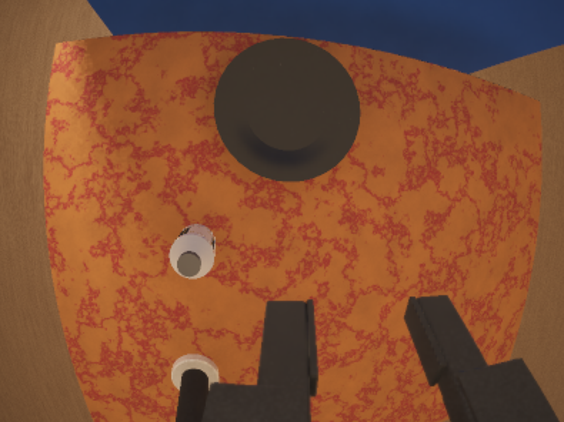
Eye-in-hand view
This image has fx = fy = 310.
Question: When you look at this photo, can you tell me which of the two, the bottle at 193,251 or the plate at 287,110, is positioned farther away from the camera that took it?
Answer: The plate

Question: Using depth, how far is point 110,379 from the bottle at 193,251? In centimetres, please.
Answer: Approximately 37.8 cm

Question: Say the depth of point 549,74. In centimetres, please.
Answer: Approximately 137.1 cm

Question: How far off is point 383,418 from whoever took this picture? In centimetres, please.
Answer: Approximately 62.1 cm

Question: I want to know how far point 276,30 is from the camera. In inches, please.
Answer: Approximately 29.3 in

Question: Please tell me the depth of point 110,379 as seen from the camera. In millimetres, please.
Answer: Approximately 486 mm

